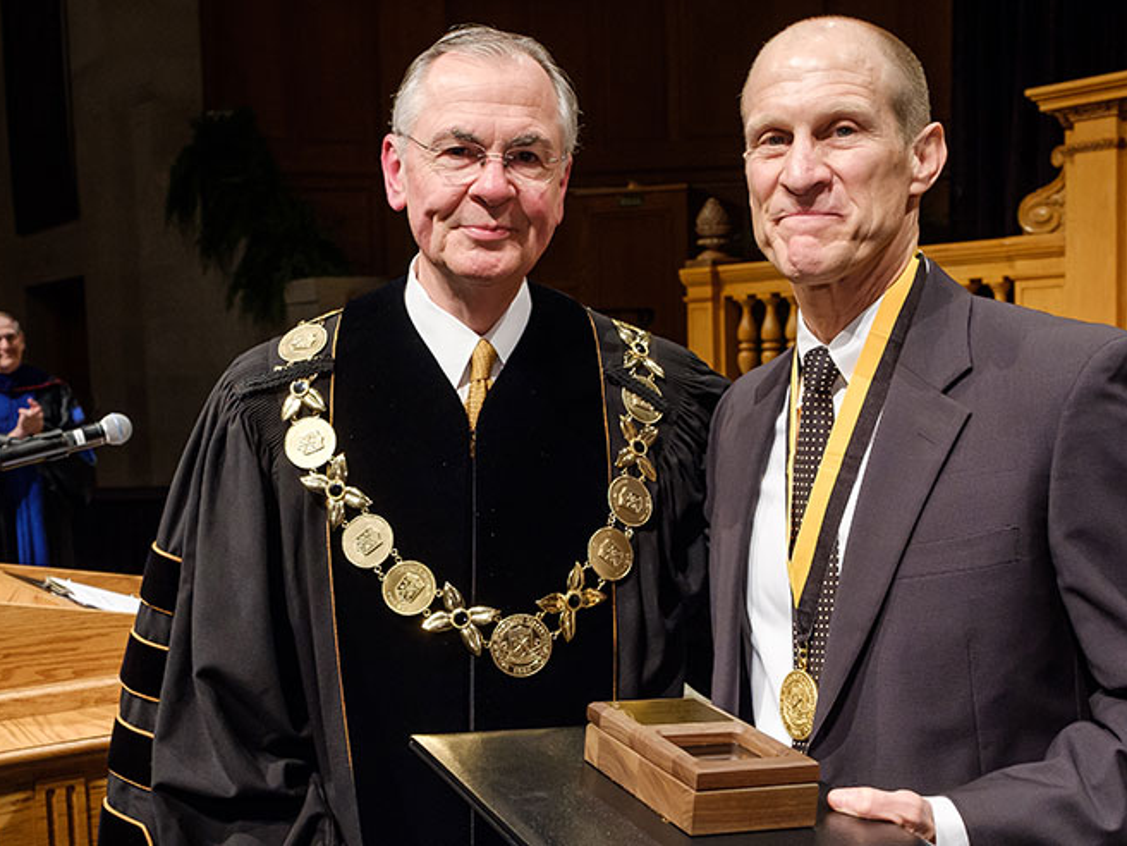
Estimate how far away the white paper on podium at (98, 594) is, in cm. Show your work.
Edges: (44, 584), (138, 609)
Real size ≈ 22.7 cm
Apparent size = √((138 - 44)² + (609 - 584)²) = 97 px
Focal length ≈ 1270 px
Depth = focal length × real size / apparent size = 1270 × 22.7 / 97 = 297.2 cm
